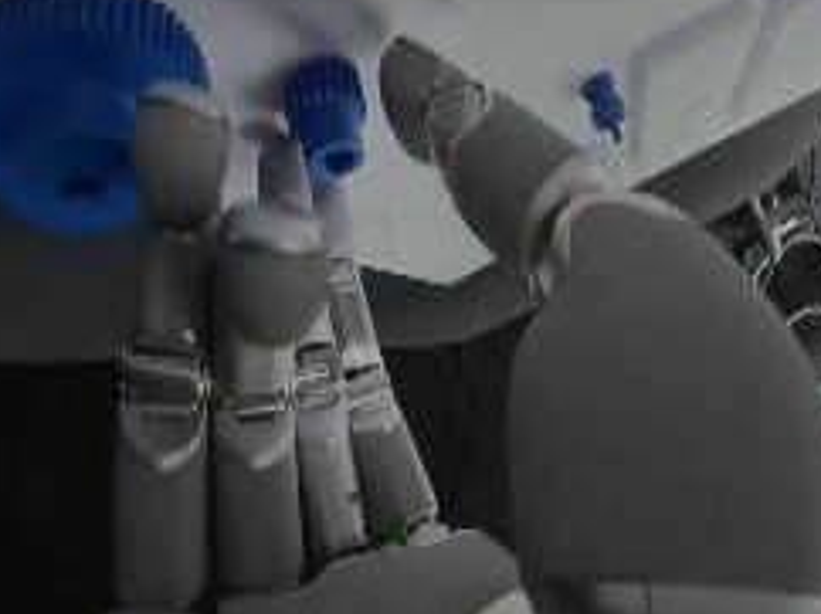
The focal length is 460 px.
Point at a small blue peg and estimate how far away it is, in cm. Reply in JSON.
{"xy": [327, 110], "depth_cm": 10.5}
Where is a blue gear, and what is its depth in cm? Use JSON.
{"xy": [72, 93], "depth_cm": 6.6}
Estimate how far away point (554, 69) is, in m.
0.151
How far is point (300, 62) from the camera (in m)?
0.110
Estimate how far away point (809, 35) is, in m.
0.167
